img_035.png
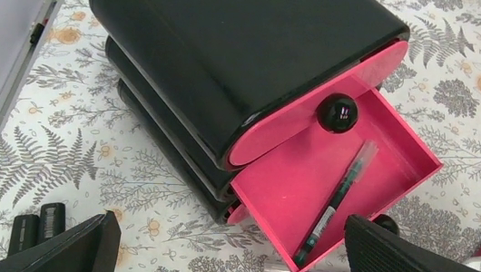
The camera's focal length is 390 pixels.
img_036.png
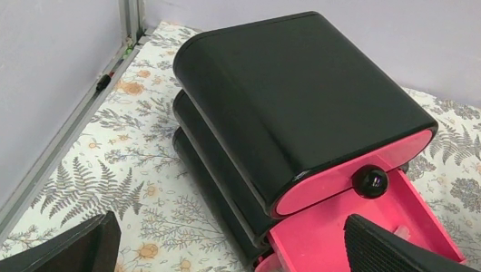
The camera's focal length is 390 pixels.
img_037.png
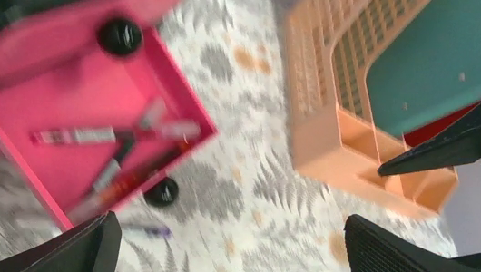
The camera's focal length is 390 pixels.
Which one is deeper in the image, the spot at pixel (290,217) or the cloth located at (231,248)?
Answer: The spot at pixel (290,217), it's more distant.
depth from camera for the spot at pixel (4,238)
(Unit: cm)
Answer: 30.3 centimeters or so.
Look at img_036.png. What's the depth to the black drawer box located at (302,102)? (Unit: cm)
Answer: Depth: 35.1 centimeters.
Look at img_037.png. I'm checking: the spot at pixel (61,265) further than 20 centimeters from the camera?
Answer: no
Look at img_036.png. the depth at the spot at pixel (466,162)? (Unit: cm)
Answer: Somewhere near 59.4 centimeters.
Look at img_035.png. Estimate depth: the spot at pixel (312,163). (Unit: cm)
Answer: Its depth is about 36.5 centimeters.
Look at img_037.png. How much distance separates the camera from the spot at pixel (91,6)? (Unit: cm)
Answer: 23.3 centimeters or so.
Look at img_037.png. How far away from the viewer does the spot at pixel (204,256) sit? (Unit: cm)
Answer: Roughly 40.9 centimeters from the viewpoint.
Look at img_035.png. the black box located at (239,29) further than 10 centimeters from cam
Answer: yes
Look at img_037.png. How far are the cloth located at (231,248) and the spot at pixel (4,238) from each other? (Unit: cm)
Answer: It comes to 22.8 centimeters.
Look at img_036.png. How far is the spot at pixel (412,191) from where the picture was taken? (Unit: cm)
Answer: I'd say 40.9 centimeters.
